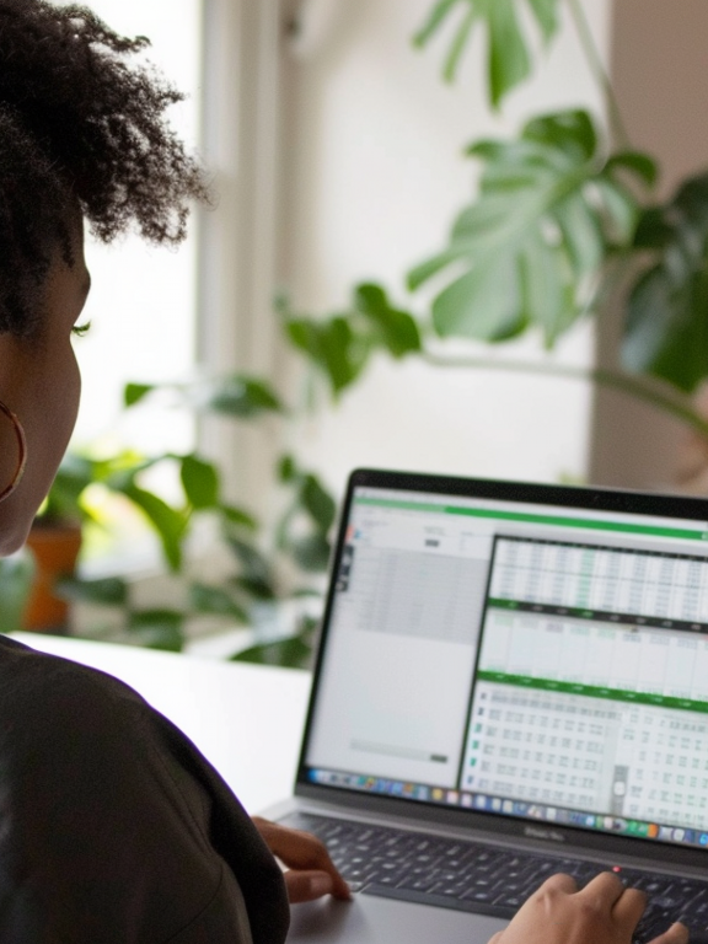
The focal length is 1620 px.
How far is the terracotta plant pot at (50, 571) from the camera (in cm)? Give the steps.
Edges: (55, 523), (49, 633)
Real size: about 15.5 cm
Apparent size = sqrt((55 - 49)^2 + (633 - 523)^2) = 110 px
Distance from the camera = focal length * real size / apparent size = 1620 * 15.5 / 110 = 228.3 cm
